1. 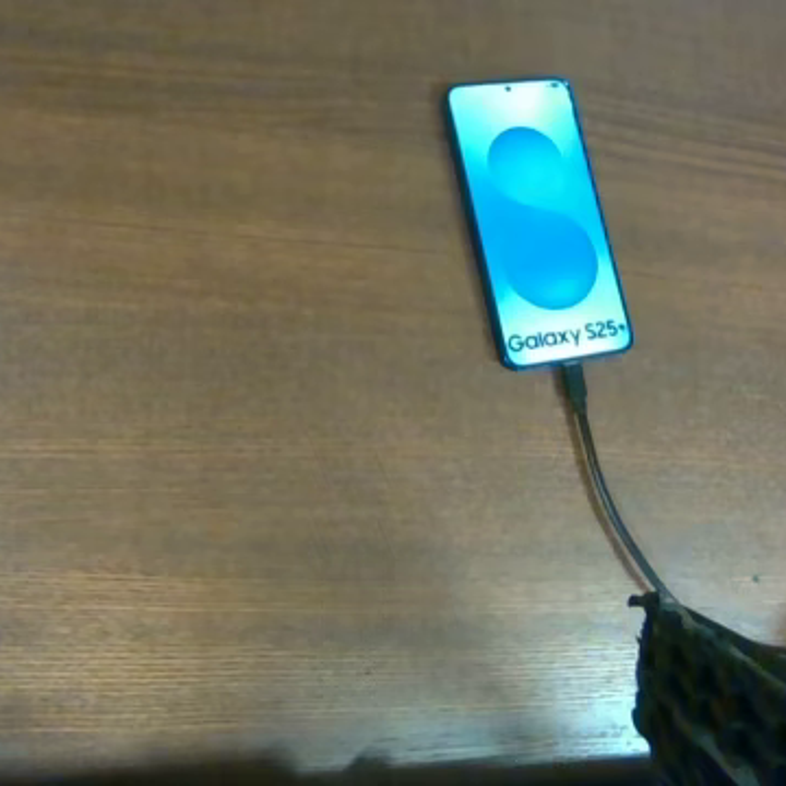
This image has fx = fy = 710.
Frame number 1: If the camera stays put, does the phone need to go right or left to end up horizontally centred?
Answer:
left
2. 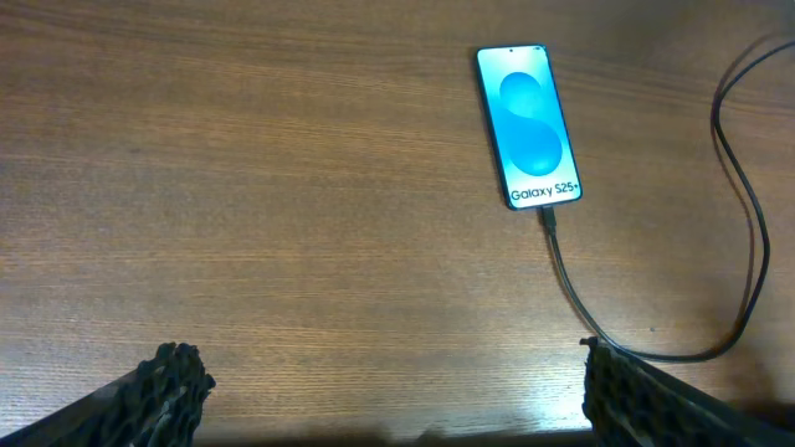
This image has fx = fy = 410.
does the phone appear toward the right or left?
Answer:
right
